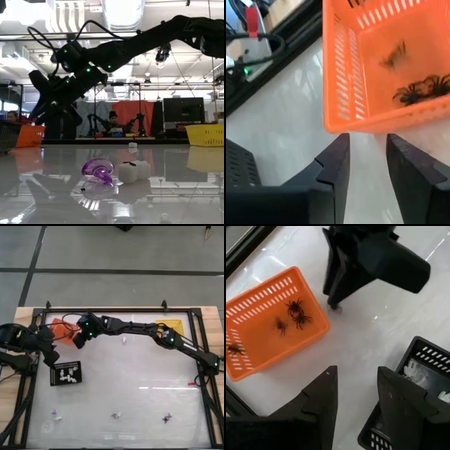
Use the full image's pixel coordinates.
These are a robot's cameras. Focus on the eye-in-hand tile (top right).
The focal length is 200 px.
the orange basket located at (417, 62) depth value: 19 cm
the orange basket located at (417, 62) offset left or right of the fingertips: right by 5 cm
the orange basket located at (417, 62) vert. offset from the tool axis, wrist cam: up by 3 cm
